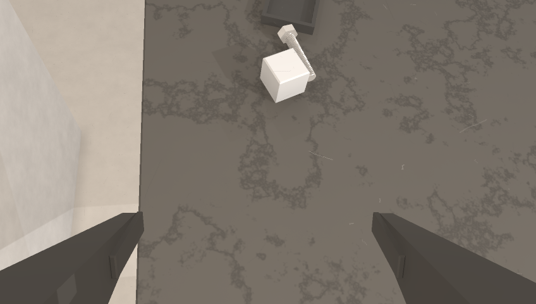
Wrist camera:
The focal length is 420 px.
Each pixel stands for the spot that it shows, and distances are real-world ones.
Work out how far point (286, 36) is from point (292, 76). 3.0 in.
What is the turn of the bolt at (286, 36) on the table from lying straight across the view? 68°.
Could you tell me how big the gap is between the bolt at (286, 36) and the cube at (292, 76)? 0.2 in.
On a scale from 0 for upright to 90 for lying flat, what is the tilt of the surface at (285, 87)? 0°.
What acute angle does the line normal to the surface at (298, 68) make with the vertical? 0°.
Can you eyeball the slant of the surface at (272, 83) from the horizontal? 90°.
